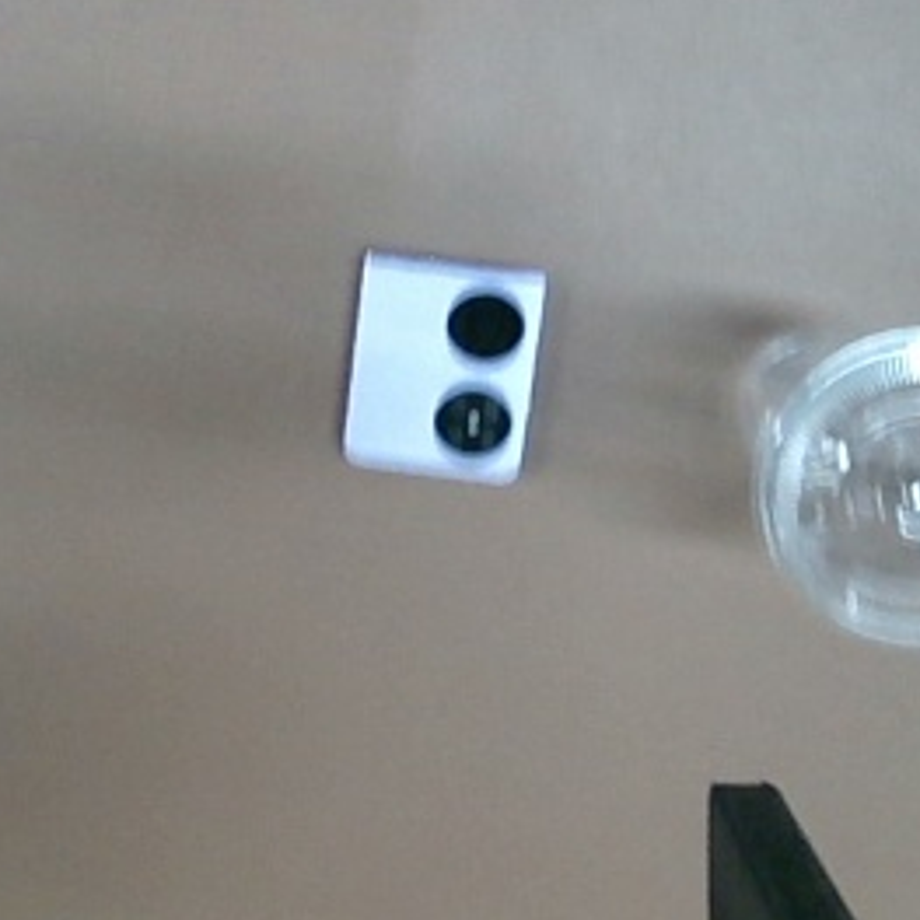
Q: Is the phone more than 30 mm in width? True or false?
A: True
